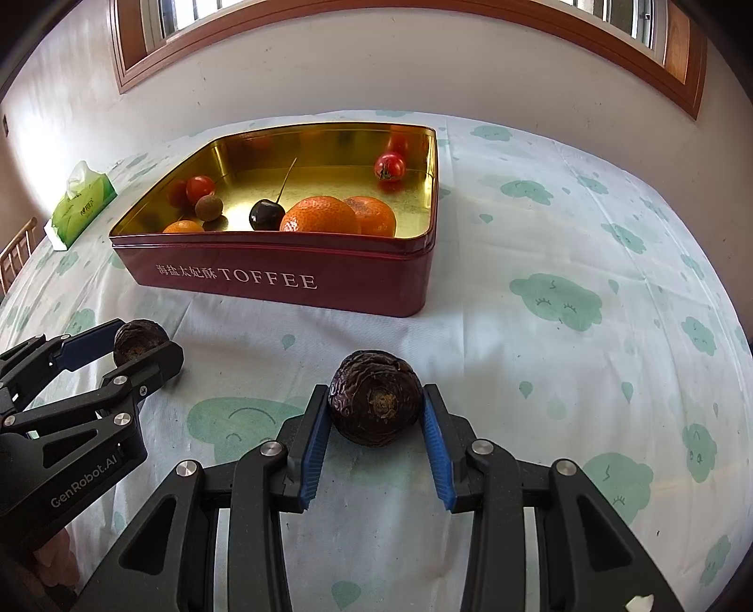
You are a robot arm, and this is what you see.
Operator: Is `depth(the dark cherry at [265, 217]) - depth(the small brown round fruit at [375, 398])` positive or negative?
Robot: positive
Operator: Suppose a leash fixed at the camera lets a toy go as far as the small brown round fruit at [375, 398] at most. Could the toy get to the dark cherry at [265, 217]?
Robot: no
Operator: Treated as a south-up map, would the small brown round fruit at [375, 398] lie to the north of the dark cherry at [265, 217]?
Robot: yes
